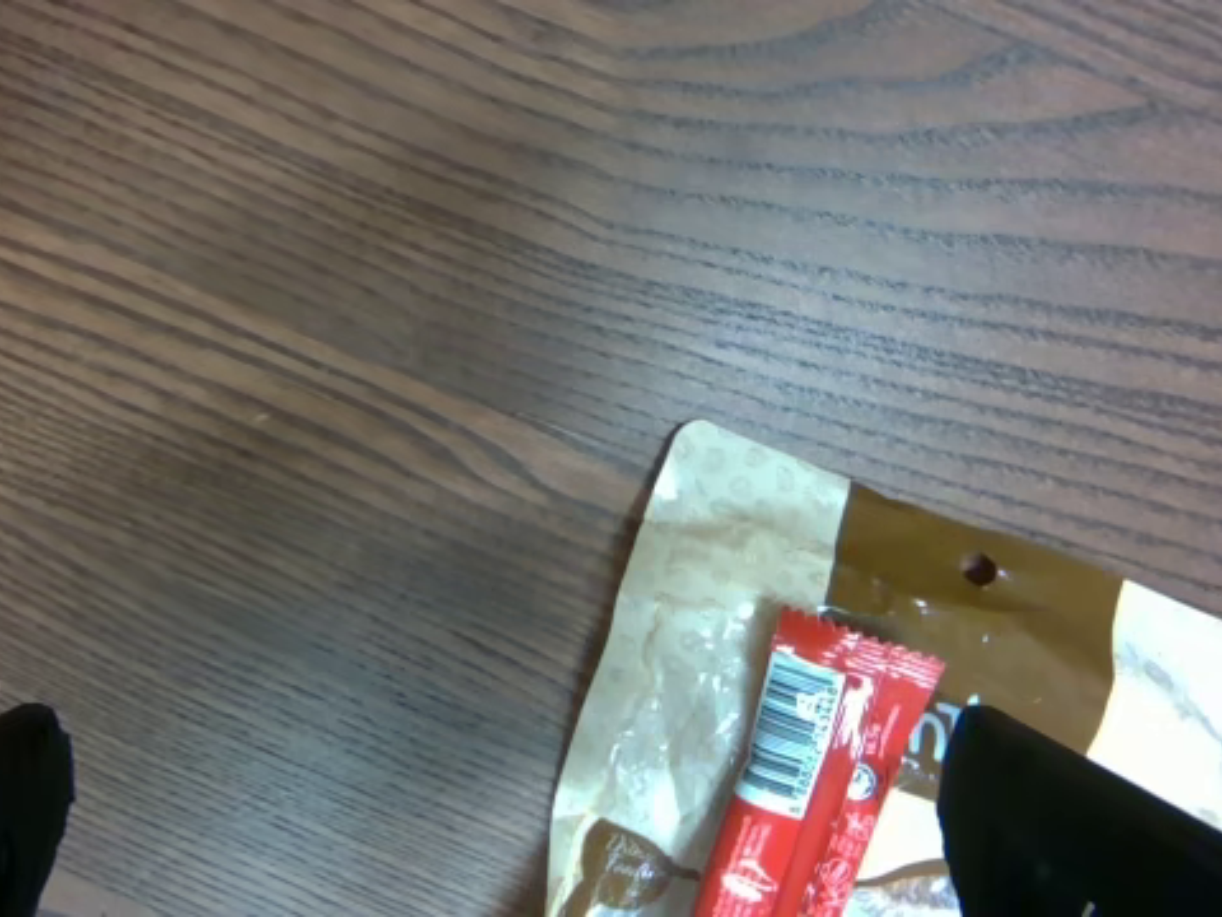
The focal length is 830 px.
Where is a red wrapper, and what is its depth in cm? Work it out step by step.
Location: (843, 686)
Edge pixels: (746, 763), (878, 807)
Span in pixels = √((878 - 746)² + (807 - 763)²) = 139 px
True span ≈ 2.8 cm
Depth = focal length × true span / span in pixels = 830 × 2.8 / 139 = 16.7 cm
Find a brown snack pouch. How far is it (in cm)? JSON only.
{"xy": [1065, 645], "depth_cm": 18.8}
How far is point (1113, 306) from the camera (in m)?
0.190
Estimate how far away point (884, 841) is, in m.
0.181
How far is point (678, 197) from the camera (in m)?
0.192
